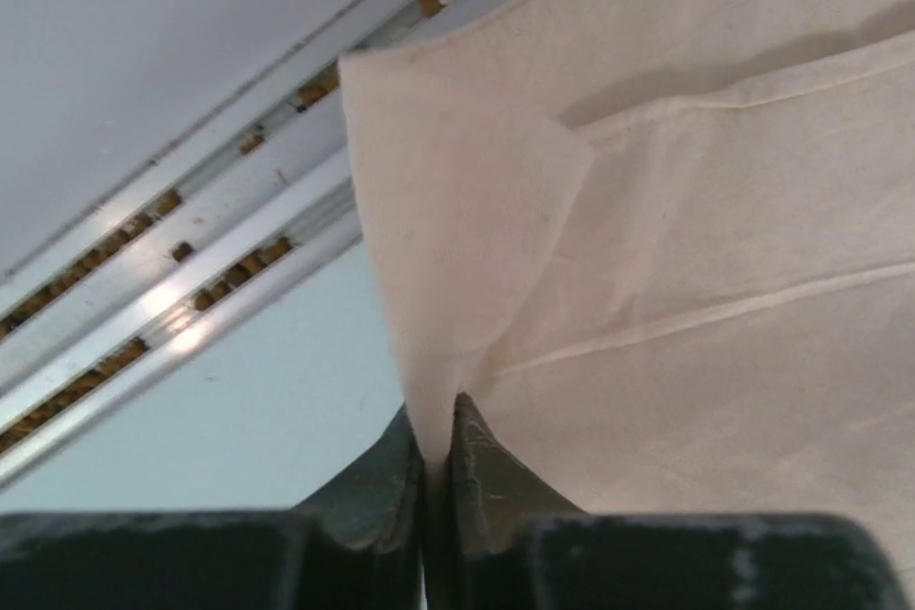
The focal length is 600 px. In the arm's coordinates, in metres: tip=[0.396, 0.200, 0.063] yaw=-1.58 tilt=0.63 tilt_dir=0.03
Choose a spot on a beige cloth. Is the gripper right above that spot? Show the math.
Beige cloth: at (693, 190)
Going straight down, the gripper lands at: (443, 356)
Gap right in the image ≈ 0.074 m
Gap up in the image ≈ 0.052 m
Image right, in the arm's axes = (cos(yaw), sin(yaw)) = (cos(-1.58), sin(-1.58)) = (-0.009, -1.000)
Image up, in the arm's axes = (-sin(yaw), cos(yaw)) = (1.000, -0.009)
Move = gap right × image right + gap up × image up = 0.074 × (-0.009, -1.000) + 0.052 × (1.000, -0.009) = (0.051, -0.074) m
New position = tip + move = (0.396, 0.200) + (0.051, -0.074) = (0.447, 0.126) m
Distance to move = √(0.051² + (-0.074)²) = 0.090 m
Lined up (within 0.02 m)? 0.090 ≥ 0.02, so no
